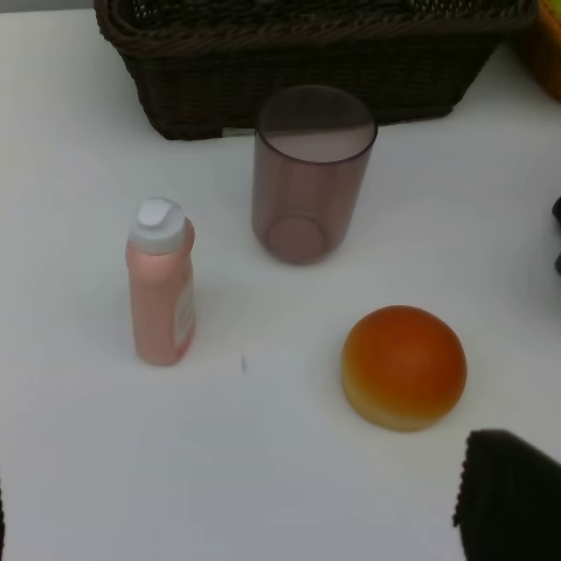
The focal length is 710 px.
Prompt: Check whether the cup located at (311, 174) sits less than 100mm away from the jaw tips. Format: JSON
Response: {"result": false}

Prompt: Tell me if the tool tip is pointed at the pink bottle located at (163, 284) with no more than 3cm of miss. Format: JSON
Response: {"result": false}

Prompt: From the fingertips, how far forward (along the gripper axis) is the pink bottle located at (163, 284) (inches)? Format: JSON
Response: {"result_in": 8.7}

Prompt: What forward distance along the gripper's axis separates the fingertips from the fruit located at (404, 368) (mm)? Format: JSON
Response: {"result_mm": 219}

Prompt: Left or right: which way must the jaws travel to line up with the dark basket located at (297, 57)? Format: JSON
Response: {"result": "right"}

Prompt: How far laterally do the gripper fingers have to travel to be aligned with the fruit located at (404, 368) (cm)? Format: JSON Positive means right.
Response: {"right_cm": 9.9}

